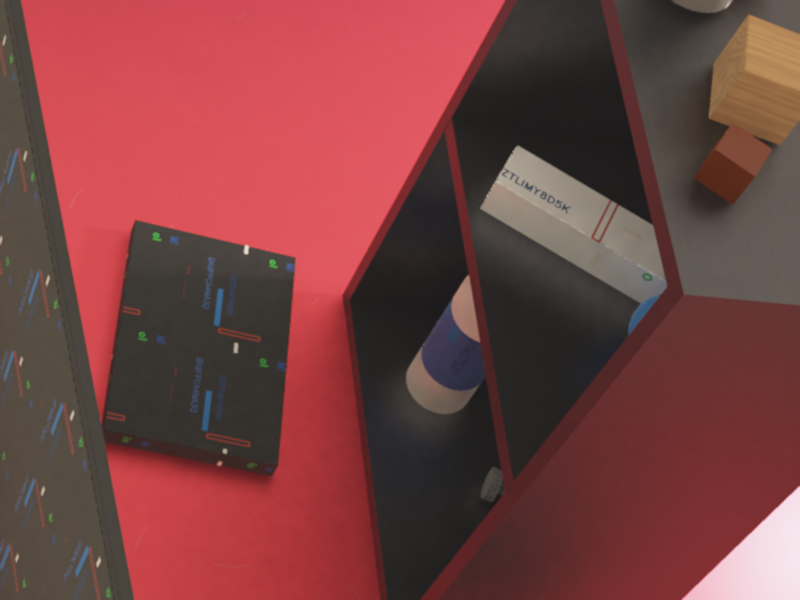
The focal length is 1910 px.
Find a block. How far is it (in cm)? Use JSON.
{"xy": [758, 81], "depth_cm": 117.5}
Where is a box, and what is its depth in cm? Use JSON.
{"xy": [200, 349], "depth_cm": 161.9}
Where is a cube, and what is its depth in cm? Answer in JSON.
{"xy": [733, 163], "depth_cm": 115.2}
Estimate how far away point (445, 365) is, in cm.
161.7
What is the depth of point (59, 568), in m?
1.101
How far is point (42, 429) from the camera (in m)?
1.130
